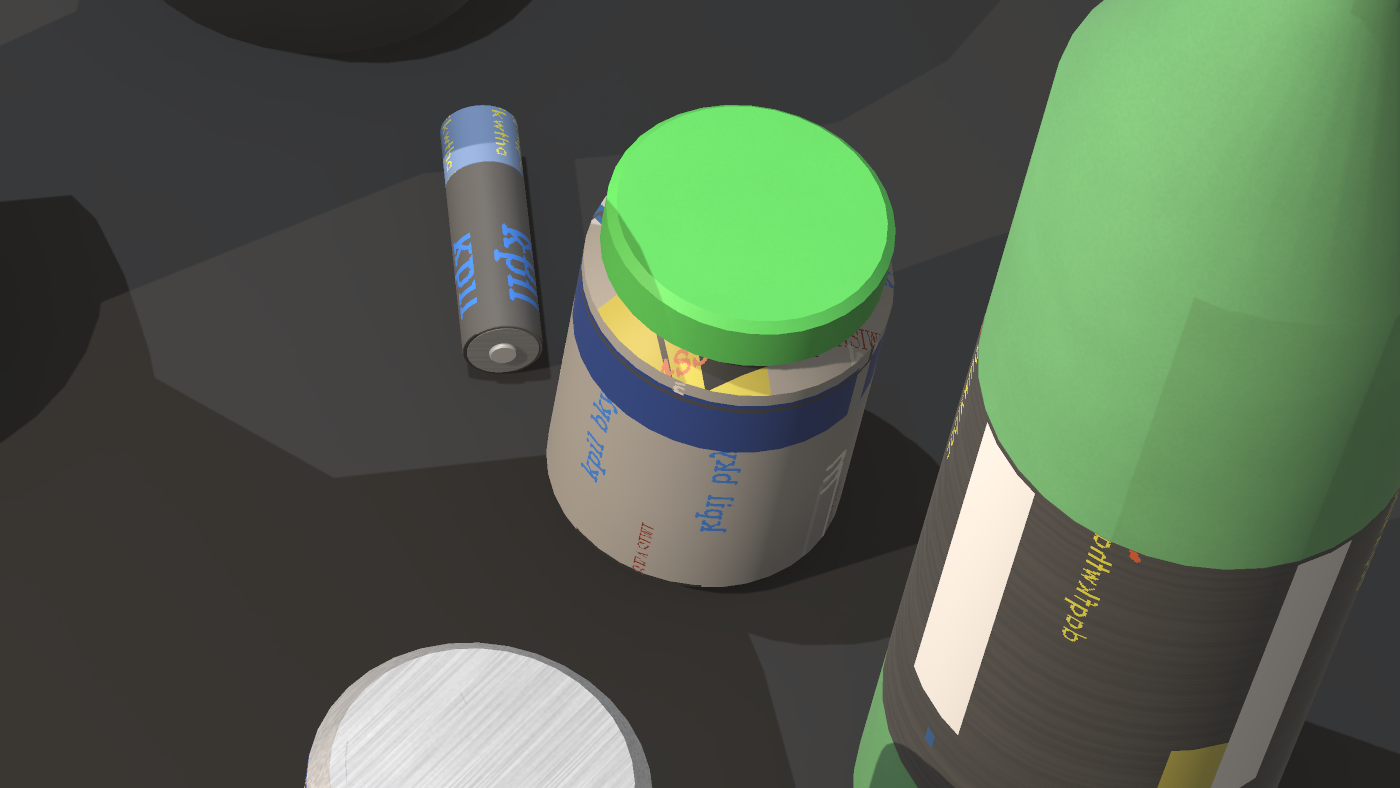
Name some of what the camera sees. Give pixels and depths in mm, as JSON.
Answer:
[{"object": "jar", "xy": [721, 346], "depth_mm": 1111}]

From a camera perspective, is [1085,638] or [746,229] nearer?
[1085,638]

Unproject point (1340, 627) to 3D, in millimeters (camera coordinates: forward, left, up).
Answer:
(1066, -129, -47)

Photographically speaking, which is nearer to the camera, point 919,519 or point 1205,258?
point 1205,258

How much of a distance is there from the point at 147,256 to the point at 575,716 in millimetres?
248

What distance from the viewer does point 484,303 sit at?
120.1 centimetres

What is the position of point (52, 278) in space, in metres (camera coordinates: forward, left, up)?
(1.210, 0.148, 0.026)

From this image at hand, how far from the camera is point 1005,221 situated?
4.129 ft

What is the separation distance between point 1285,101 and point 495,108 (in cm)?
33.7

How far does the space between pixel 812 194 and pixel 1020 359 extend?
134 millimetres

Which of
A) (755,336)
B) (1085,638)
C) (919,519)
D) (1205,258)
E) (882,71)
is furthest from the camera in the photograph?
(882,71)

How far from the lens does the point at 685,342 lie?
1.113 metres

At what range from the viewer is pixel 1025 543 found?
1.030 meters

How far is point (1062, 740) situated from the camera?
1.066 metres

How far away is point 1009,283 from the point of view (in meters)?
1.006

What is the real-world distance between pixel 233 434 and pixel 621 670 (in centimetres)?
10.4

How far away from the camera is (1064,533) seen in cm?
101.9

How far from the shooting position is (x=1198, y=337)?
3.147 ft
